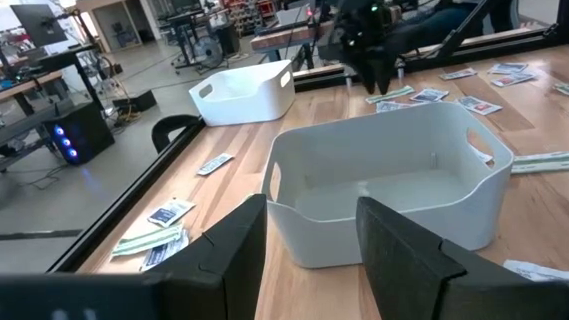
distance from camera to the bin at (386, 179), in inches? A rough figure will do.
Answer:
15 in
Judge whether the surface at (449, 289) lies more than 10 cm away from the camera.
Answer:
no
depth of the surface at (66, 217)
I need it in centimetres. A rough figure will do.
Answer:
225 cm
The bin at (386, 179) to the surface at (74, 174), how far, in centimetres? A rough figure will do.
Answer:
323 cm
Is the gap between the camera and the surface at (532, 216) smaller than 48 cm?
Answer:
yes
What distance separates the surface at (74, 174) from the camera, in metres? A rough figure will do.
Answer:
2.91 m
